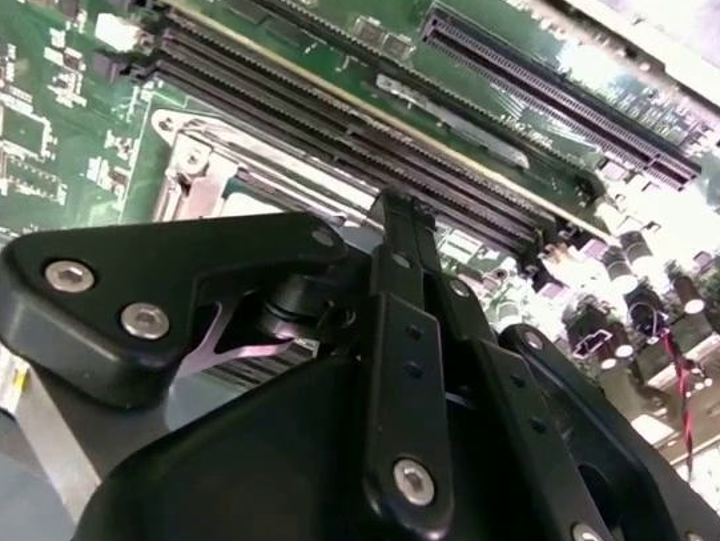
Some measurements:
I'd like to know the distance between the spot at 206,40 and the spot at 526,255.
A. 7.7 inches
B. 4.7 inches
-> B
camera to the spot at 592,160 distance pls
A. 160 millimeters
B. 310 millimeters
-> A
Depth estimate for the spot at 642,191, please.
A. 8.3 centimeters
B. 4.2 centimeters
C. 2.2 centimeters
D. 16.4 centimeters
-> D
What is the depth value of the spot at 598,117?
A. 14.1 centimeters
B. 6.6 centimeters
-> A
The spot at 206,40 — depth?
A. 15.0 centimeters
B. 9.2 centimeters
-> A
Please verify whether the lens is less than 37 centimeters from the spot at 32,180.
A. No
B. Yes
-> B
